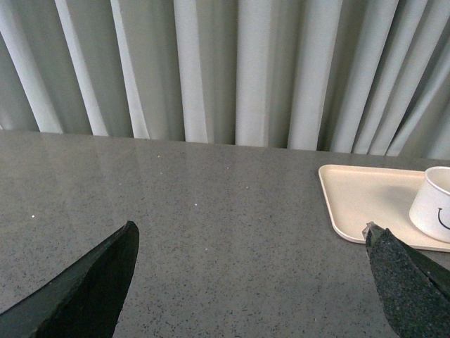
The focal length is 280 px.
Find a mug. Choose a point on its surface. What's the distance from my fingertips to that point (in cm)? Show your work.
Where the fingertips would meet: pixel (249, 232), depth ~ 10.2 cm
Mug: pixel (430, 208), depth ~ 40.5 cm
Forward = object depth - fingertip depth = 40.5 - 10.2 = 30.3 cm
Right of the fingertips ~ 29.2 cm
Down from the fingertips ~ 2.9 cm
Straight-line distance = sqrt(forward**2 + right**2 + down**2) = sqrt(30.3**2 + 29.2**2 + 2.9**2) = 42.2 cm
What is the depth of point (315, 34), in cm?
54.3
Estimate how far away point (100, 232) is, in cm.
43.7
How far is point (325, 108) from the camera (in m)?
0.66
